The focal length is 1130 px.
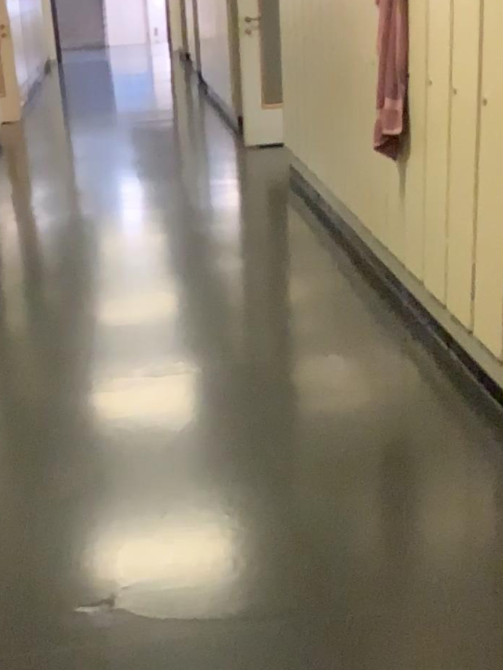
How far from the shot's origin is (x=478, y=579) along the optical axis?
9.00ft

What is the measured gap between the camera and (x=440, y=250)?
4210 mm

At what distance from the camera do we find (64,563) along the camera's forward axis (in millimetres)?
2918

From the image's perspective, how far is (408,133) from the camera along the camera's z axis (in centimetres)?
455

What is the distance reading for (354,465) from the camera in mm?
3379

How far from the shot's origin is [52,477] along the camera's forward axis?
3.42m

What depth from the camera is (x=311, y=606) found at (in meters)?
2.67
